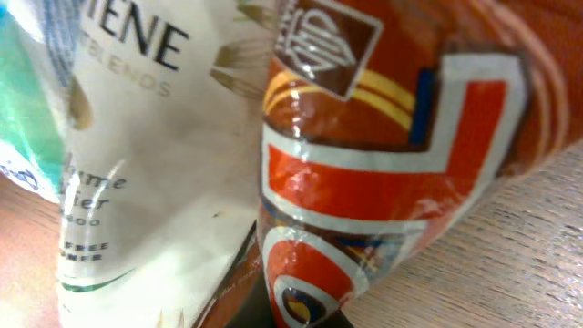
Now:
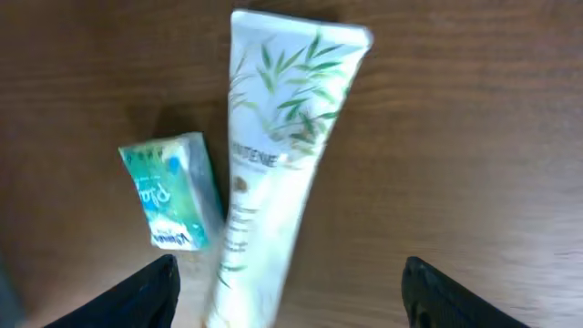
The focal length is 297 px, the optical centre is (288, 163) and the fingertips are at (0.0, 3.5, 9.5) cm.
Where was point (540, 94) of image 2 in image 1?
out of view
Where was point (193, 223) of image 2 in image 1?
[49, 160]
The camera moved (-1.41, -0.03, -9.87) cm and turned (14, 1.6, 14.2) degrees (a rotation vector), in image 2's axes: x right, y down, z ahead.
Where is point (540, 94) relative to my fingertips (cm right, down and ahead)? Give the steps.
In image 1: out of view, so can't triangulate
Depth by eye ≈ 13.5 cm
Right of the camera ≈ 11.6 cm
Down from the camera ≈ -3.2 cm
Offset = (right, down, depth) − fingertips = (11.6, -3.2, 13.5) − (0.0, 3.5, 9.5) = (11.6, -6.7, 4.0) cm
Is that point where the fingertips would close? no
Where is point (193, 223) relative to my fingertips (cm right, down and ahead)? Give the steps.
In image 1: (49, 160)
Lens distortion: small
Corrected for the turn = (49, 160) rotated by (-14, -1.6, -14.2) degrees = (38, 300)
Shift in x = 38 − 193 = -155 px
Pixels from centre = 38 − 288 = -250 px
Depth = (focal length × move right − pixels from centre × move ahead) / shift = (297 × (-1.41) − (-250) × (-9.87)) / (-155) = (-418.77 − 2467.5) / (-155) = -2886.27 / (-155) = 18.6 cm
Right of the camera = (x − centre x) × depth / focal length = (193 − 288) × 18.6 / 297 = -5.9 cm
Down from the camera = (y − centre y) × depth / focal length = (223 − 163) × 18.6 / 297 = 3.8 cm
Offset = (right, down, depth) − fingertips = (-5.9, 3.8, 18.6) − (0.0, 3.5, 9.5) = (-5.9, 0.3, 9.1) cm
Is that point where the fingertips would close? no
